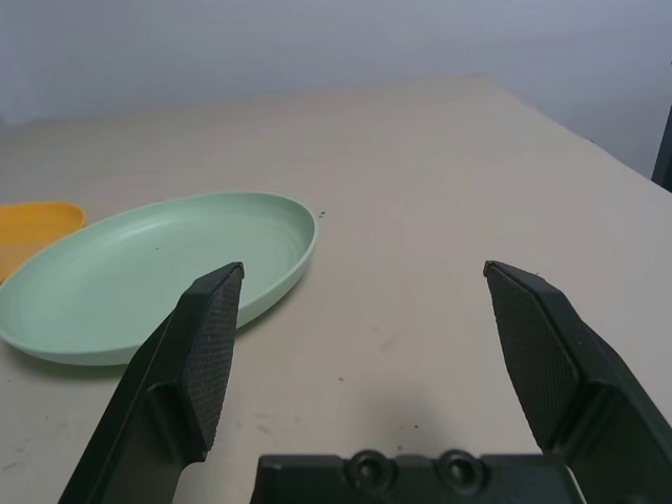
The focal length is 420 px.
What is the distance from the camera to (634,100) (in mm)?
773

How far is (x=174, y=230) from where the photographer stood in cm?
33.3

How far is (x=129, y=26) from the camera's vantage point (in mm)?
716

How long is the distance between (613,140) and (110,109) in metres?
0.981

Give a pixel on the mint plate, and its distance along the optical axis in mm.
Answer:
(147, 274), 278 mm

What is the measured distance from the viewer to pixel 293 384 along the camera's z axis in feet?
0.611

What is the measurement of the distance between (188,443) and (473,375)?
132mm

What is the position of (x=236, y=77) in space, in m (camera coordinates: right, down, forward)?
(-0.171, -0.320, 0.753)

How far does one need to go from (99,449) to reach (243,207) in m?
0.285

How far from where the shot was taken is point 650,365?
175 millimetres

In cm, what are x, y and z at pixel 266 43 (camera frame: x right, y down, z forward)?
(-11.4, -36.9, 72.8)

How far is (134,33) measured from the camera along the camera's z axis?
0.721 metres

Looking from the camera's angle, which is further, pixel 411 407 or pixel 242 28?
pixel 242 28

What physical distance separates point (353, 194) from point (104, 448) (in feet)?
1.004

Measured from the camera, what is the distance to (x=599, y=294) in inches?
8.40

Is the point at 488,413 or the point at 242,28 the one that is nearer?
the point at 488,413

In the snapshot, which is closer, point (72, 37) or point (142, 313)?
point (142, 313)

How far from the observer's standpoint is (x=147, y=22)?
2.337 ft
